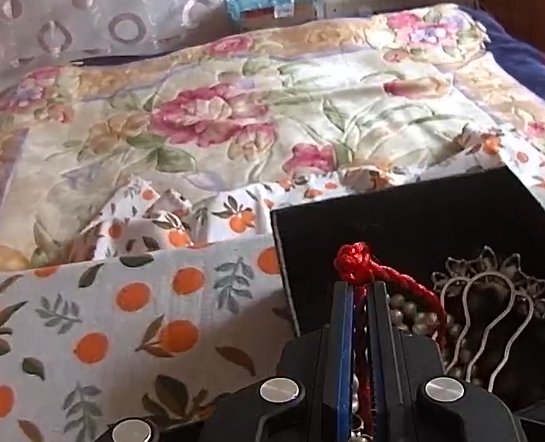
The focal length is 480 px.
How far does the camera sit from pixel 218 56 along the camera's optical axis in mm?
1209

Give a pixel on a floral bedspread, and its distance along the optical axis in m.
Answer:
[237,117], 0.980 m

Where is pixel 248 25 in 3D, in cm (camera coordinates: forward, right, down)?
(169.6, -11.1, -73.5)

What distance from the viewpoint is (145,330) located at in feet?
0.829

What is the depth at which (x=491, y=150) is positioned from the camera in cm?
62.6

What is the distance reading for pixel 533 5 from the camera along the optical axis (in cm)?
155.8

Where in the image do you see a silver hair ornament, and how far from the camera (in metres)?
(483,295), 0.217 metres

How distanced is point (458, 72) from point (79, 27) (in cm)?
154.8

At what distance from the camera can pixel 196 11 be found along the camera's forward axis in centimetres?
184.1

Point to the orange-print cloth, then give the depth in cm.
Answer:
(67,349), 24.8 cm

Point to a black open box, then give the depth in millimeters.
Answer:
(360, 225), 231 millimeters

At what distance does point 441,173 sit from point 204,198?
14.75 inches

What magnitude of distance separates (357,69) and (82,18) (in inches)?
51.38

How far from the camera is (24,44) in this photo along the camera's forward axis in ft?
5.771

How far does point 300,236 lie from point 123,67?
1177mm

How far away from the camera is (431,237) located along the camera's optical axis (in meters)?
0.239

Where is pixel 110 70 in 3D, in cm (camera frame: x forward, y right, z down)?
(122.5, -46.6, -40.2)

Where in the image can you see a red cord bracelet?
[360, 264]

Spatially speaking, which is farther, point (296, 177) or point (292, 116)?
point (292, 116)

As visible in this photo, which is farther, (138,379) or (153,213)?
(153,213)

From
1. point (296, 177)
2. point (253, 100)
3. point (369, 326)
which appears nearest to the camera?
point (369, 326)

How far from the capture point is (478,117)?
871mm
